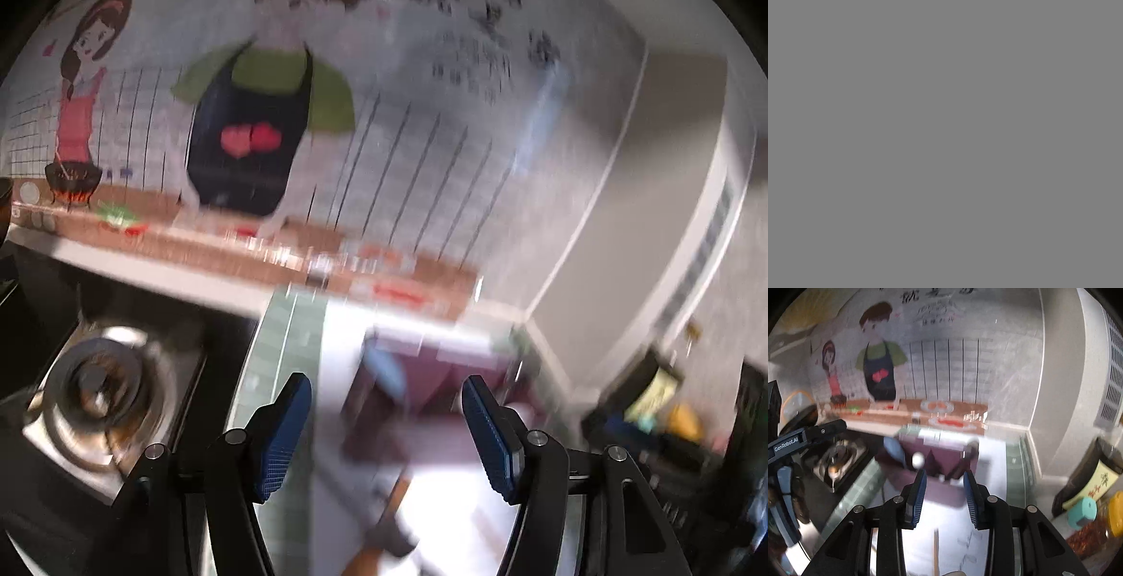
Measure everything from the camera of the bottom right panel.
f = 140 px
Input: Find the depth of the steel gas burner at pixel (x=837, y=458). Report lengths in centimetres. Write numbers in words.
Output: Thirty-five centimetres.
Input: Need to know if the white spoon at pixel (x=918, y=459) is further from the camera than the purple utensil box at pixel (x=945, y=450). True or false?
Output: False.
Input: Which is the closer of the two, the point at (x=939, y=331) or the point at (x=945, y=534)?
Output: The point at (x=945, y=534).
Input: Please report the distance between the lens and the blue spoon at pixel (x=894, y=451). Report lengths in centimetres. Write numbers in words.
Output: Twenty-seven centimetres.
Input: How far does the camera sit from the point at (x=1009, y=338)? Report lengths in centimetres. Write numbers in words.
Output: Twenty-five centimetres.
Input: Along the viewing direction, how far away is the point at (x=976, y=457)? Report lengths in centimetres. Write numbers in words.
Output: Twenty-four centimetres.
Input: Where along the depth axis is the point at (x=1027, y=349), counting from the camera? Report lengths in centimetres. Write numbers in words.
Output: Twenty-five centimetres.
